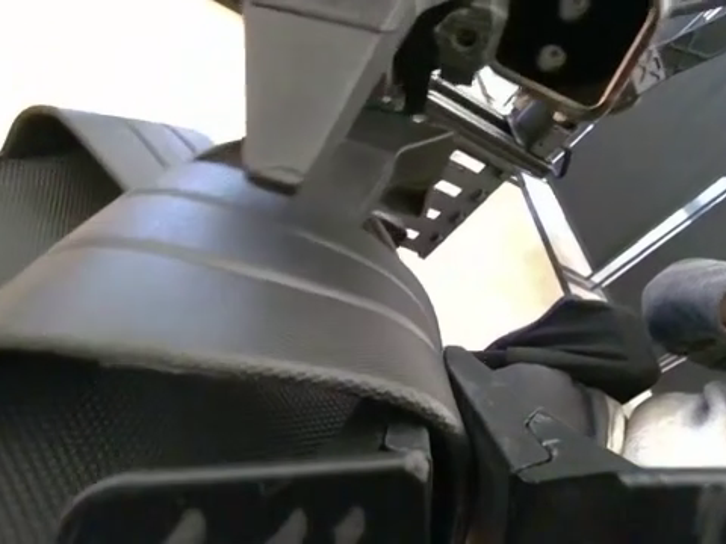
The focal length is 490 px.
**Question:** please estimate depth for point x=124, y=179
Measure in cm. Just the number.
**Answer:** 18.0

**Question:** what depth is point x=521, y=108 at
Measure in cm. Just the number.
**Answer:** 60.0

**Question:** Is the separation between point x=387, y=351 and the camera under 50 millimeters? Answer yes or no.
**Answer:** No.

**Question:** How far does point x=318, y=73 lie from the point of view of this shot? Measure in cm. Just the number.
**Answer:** 9.6

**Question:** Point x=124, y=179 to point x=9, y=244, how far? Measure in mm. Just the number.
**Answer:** 52

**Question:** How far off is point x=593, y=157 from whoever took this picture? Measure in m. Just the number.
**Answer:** 2.890

